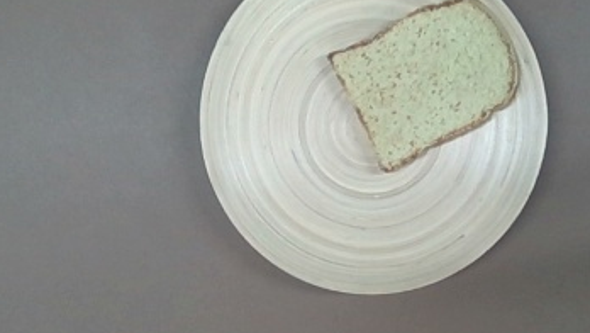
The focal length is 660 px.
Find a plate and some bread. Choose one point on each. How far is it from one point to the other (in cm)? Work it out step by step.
Plate: at (299, 172), depth ~ 60.5 cm
Bread: at (429, 79), depth ~ 56.6 cm
Gap across the image ~ 13.8 cm
Depth gap = 60.5 - 56.6 = 3.9 cm
Total distance = sqrt(gap across the image**2 + depth gap**2) = sqrt(13.8**2 + 3.9**2) = 14.3 cm
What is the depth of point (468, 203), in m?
0.593
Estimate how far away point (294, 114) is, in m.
0.598
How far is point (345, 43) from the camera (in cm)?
58.5
